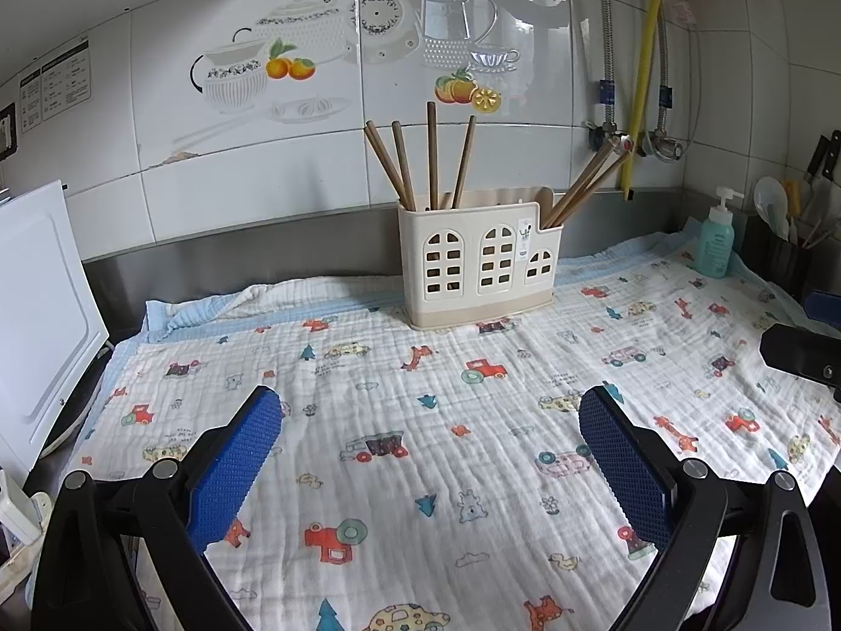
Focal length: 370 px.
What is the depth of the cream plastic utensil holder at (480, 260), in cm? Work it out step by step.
Actual span: about 15.6 cm
Edges: (474, 190), (489, 319)
Span in the image = sqrt((489 - 474)^2 + (319 - 190)^2) = 130 px
Depth = focal length * actual span / span in the image = 370 * 15.6 / 130 = 44.4 cm
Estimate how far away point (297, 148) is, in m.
0.450
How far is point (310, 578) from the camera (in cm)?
17.4
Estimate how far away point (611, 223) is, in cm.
61.3
